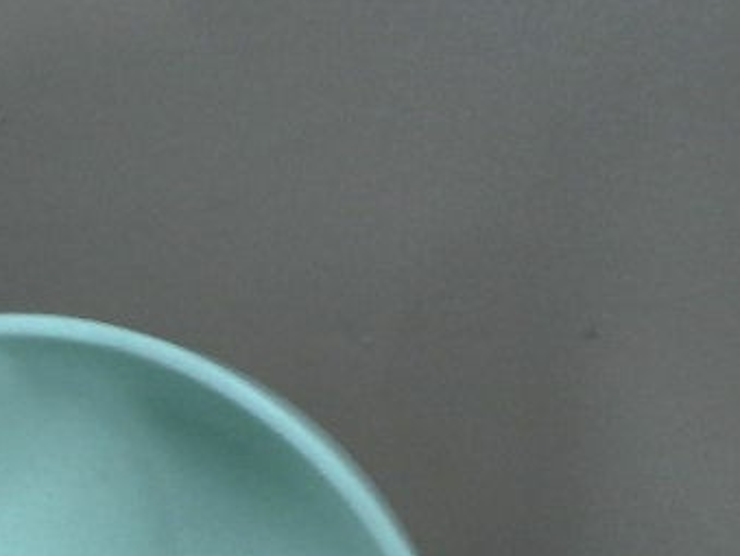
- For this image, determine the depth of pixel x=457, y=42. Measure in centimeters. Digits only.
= 24.2
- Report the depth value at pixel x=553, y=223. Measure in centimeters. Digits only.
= 24.3
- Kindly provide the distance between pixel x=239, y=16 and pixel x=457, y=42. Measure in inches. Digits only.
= 2.2
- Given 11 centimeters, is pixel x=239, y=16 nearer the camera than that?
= no
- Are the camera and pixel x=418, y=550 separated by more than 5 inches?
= yes
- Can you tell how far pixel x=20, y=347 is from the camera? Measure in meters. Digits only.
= 0.204
